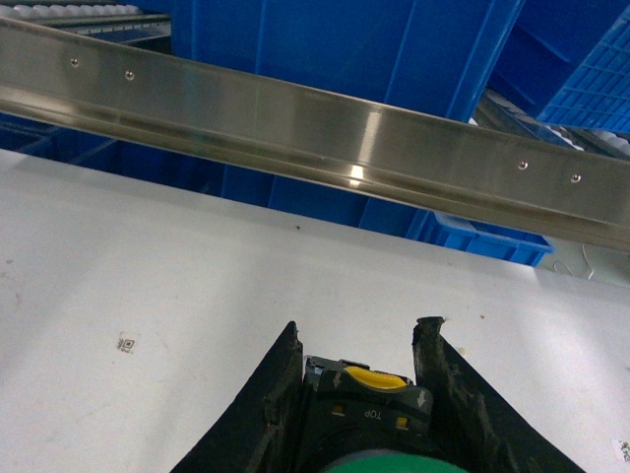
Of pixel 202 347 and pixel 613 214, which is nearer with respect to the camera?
pixel 202 347

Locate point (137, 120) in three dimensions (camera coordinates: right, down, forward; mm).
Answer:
(-197, -132, 424)

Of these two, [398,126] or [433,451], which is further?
[398,126]

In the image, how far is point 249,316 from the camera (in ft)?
1.287

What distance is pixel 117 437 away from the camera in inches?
11.52

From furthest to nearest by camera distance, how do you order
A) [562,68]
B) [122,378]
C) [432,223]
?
[432,223] > [562,68] > [122,378]

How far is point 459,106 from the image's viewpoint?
0.402 metres

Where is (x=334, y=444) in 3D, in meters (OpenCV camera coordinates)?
(0.003, 0.039, 0.076)

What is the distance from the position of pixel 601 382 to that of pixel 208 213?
0.485m

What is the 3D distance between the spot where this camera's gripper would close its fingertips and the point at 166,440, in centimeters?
26.4

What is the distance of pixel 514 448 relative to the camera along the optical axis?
62mm

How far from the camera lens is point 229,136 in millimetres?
422

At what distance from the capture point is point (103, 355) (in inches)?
13.27

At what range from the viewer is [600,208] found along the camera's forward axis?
0.428 meters

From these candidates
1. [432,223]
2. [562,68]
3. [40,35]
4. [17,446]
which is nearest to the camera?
[17,446]

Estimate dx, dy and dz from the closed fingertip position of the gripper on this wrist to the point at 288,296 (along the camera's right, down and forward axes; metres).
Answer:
(-0.043, 0.033, 0.319)

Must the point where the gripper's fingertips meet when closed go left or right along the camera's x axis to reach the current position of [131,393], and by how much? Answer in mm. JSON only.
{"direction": "left", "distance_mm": 162}

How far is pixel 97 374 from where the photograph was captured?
32.4 cm

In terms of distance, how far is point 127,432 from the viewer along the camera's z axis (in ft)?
0.971

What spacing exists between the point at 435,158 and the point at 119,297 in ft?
1.132

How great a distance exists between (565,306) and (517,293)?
0.211 ft

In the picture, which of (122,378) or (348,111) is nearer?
(122,378)

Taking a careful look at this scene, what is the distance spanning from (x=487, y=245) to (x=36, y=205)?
0.966 meters

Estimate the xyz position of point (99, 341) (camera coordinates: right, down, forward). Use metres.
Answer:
(-0.194, 0.086, 0.346)

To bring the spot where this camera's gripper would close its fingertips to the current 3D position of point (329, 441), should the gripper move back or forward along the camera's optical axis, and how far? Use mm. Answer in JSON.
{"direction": "back", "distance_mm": 25}

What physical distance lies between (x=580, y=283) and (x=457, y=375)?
0.564 metres

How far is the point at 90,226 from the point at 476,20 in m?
0.448
